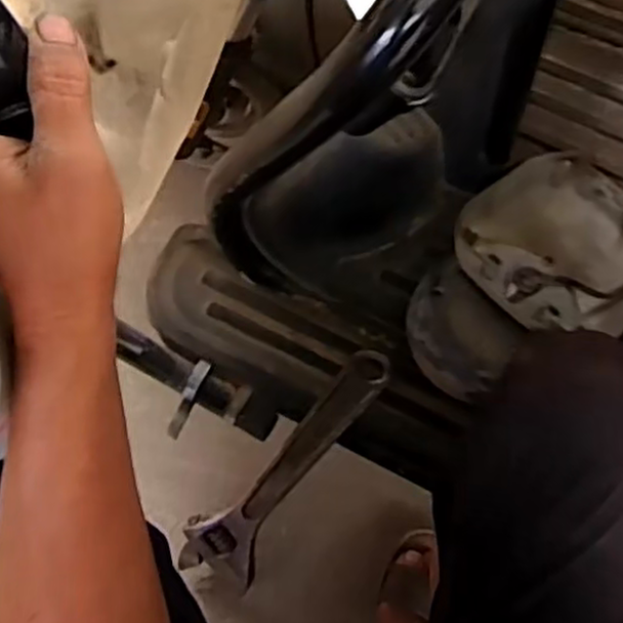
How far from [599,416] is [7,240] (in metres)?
0.349

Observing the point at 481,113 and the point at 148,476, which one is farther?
the point at 148,476

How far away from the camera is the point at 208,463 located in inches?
32.20

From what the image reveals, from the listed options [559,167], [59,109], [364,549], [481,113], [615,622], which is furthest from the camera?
[364,549]

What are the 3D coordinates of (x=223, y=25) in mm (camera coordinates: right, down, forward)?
(-56, -181, 483)

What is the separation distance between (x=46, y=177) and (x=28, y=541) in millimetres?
157

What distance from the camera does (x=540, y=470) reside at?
47.7 centimetres

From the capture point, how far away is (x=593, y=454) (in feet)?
1.512

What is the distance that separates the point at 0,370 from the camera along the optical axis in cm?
32.4

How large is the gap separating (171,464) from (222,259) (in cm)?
25.2

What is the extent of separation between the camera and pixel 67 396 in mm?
319

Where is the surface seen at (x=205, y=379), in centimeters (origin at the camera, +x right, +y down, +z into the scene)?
(-9.3, 6.0, 66.4)

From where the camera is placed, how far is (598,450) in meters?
0.460

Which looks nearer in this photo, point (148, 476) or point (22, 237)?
point (22, 237)

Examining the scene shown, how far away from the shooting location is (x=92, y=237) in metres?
0.304

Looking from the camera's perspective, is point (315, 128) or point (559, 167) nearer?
point (315, 128)

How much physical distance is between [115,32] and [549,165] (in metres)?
0.422

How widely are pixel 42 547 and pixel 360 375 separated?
33.4cm

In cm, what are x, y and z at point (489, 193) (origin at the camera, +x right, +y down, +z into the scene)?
(15.5, -10.3, 67.1)

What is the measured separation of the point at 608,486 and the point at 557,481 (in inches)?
1.12

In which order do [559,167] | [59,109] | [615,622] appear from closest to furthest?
[59,109] → [615,622] → [559,167]

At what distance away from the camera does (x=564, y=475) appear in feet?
1.539

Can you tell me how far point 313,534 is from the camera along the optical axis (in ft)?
2.606
